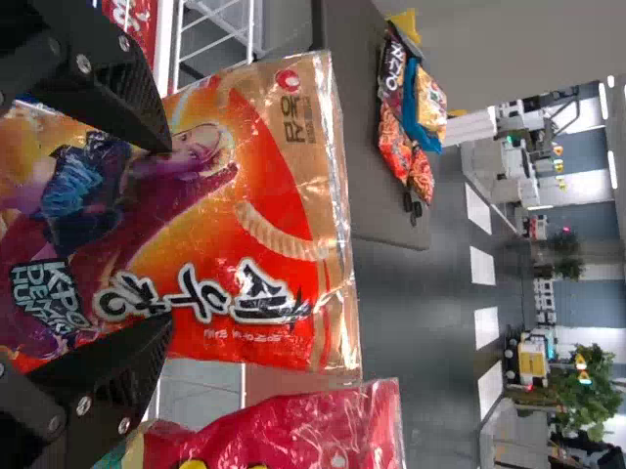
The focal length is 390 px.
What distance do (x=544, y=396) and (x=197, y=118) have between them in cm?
741.6

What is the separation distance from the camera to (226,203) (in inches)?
6.19

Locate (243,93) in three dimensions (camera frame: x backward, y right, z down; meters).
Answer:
(-0.165, -0.032, -0.060)

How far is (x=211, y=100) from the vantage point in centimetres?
16.8

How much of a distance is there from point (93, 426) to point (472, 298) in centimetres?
544.0

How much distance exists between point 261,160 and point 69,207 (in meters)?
0.09

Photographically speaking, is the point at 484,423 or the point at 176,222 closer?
the point at 176,222

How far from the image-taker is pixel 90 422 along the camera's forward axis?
0.344 feet

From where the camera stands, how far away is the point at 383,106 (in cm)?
112.4

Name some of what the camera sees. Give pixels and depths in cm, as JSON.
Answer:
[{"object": "red bag", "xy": [313, 430], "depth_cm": 17.2}, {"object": "orange bag", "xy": [279, 165], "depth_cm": 15.9}]

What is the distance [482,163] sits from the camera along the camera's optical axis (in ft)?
18.03

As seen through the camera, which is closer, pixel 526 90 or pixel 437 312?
pixel 526 90

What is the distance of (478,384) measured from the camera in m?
4.90

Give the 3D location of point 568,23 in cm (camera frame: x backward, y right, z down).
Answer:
(-132.7, 87.3, -72.7)

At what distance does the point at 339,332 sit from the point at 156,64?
26.3cm

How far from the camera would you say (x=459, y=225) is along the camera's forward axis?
486.8 cm

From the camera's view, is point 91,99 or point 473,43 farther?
point 473,43

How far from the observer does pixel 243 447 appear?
0.17m
